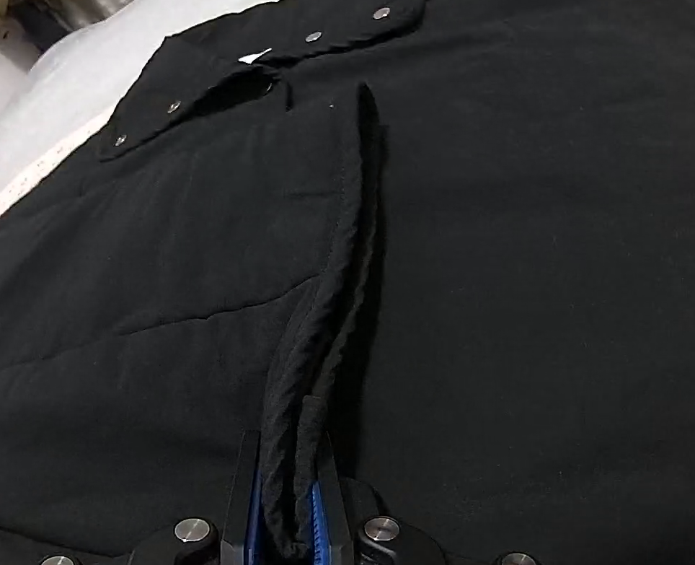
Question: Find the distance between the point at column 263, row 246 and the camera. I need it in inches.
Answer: 5.3in.

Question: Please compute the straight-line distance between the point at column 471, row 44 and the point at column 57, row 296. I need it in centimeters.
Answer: 21.7cm.

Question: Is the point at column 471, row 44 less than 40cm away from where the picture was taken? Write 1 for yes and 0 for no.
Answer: 1

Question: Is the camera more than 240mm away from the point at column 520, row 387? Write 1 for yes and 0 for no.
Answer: 0

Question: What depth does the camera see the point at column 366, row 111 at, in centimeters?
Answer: 16.1cm.

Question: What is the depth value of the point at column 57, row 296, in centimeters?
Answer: 16.2cm.

